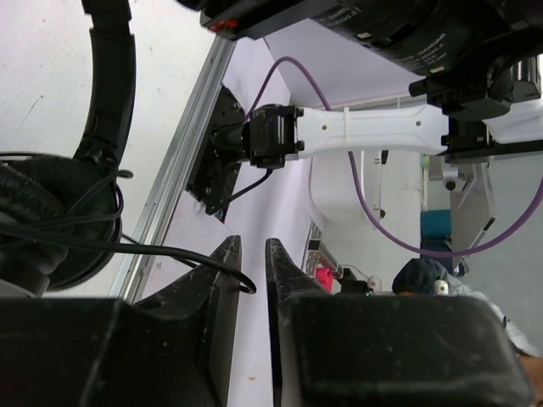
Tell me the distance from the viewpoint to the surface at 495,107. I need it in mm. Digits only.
208

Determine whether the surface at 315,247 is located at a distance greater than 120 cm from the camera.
No

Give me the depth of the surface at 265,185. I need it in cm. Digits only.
69.9

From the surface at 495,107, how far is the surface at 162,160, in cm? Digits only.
36.8

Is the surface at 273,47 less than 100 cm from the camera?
Yes

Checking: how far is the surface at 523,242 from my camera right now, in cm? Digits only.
249.6

